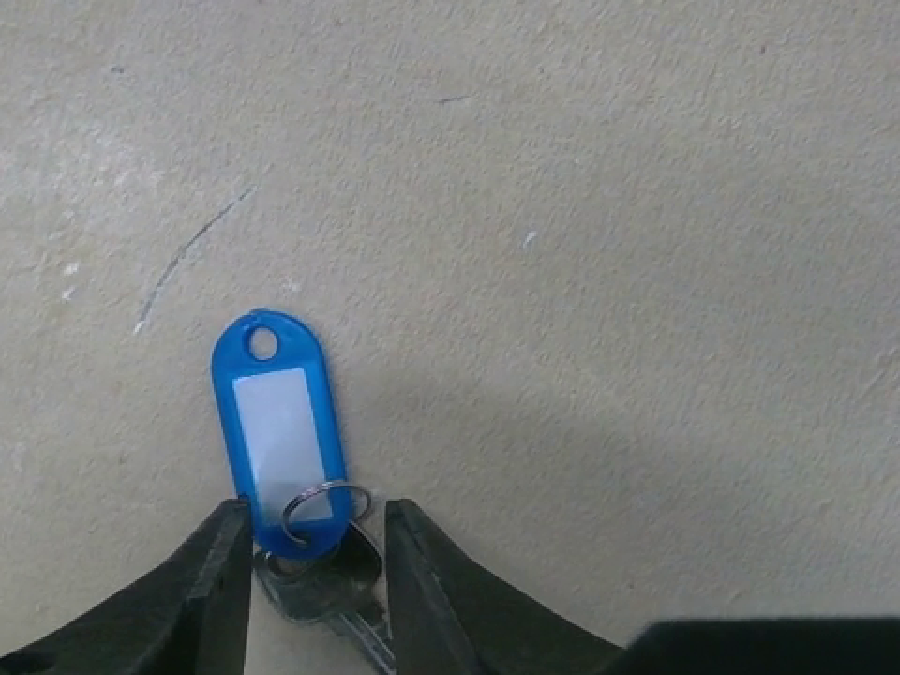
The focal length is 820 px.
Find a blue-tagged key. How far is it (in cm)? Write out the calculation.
Pixel: (267, 360)
Edge pixels: (256, 312), (307, 558)
Apparent size = √((307 - 256)² + (558 - 312)²) = 251 px
True size ≈ 4.8 cm
Distance = focal length × true size / apparent size = 820 × 4.8 / 251 = 15.7 cm
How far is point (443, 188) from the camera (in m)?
0.152
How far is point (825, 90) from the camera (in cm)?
14.5
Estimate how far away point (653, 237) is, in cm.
15.1
